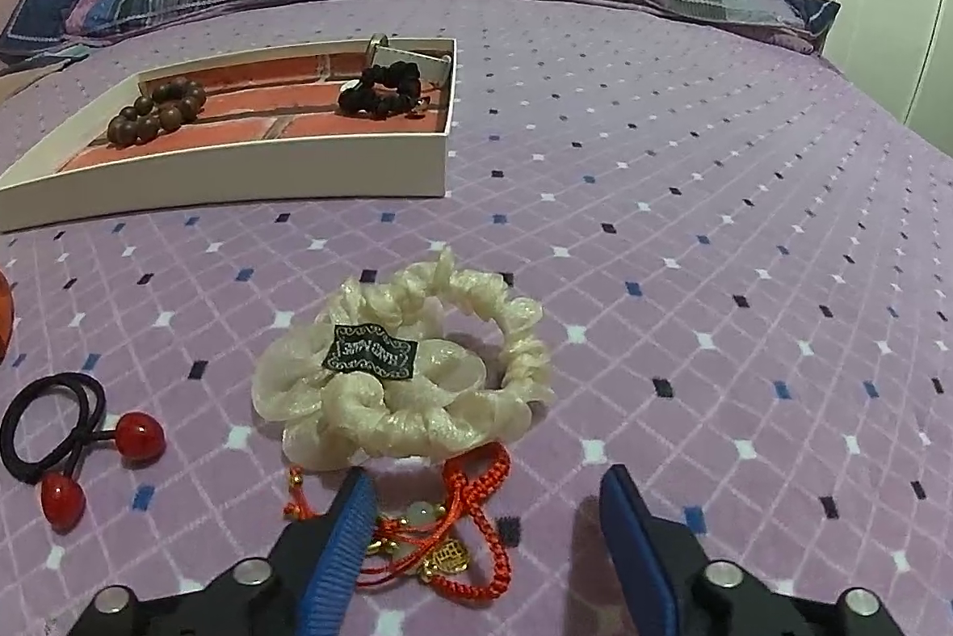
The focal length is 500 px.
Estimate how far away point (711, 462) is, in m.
0.141
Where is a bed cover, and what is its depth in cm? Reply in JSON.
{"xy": [790, 308], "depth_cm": 19.9}
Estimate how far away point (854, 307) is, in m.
0.204
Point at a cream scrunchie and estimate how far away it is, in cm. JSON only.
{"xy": [342, 417], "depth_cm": 11.6}
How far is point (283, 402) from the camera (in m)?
0.137
